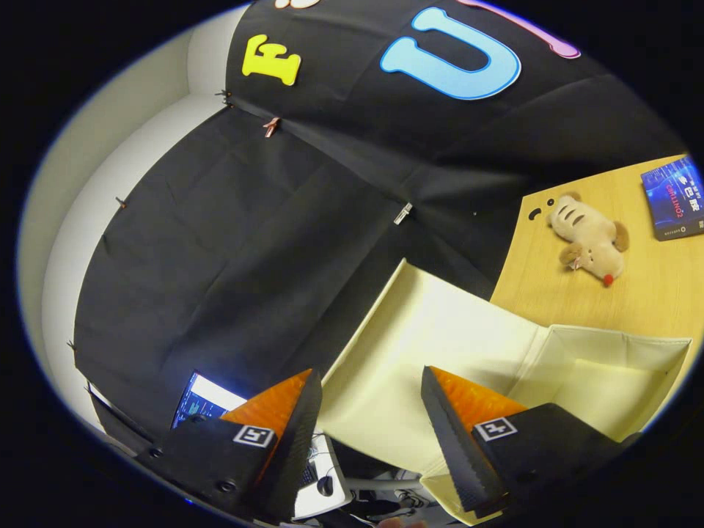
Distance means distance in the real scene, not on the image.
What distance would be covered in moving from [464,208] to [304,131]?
81.7 centimetres

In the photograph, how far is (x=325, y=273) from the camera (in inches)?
34.46

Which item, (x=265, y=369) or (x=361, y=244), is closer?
(x=265, y=369)

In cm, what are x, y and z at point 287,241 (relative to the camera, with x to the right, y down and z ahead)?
(-24.3, -9.6, 87.3)

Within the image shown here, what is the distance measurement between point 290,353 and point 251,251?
442 mm

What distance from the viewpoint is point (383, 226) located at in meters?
0.956

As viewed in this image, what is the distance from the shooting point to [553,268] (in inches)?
15.32

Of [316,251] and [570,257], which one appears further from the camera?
[316,251]

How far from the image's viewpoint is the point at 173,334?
2.307 ft

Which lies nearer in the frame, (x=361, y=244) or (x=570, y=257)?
(x=570, y=257)

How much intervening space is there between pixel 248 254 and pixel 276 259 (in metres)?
0.111

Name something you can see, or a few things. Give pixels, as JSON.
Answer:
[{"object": "desk", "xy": [658, 279]}, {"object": "book", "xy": [678, 198]}, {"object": "plush toy", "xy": [588, 238]}, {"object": "cream storage box", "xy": [452, 337]}]

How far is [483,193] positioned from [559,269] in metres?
0.526

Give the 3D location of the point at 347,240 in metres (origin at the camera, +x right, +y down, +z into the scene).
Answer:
(-0.019, -0.102, 0.918)

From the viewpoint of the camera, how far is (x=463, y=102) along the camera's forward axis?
1.548ft

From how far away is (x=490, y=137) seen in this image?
1.783 ft

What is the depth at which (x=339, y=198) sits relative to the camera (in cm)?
94.8

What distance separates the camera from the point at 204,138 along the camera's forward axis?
0.909 metres
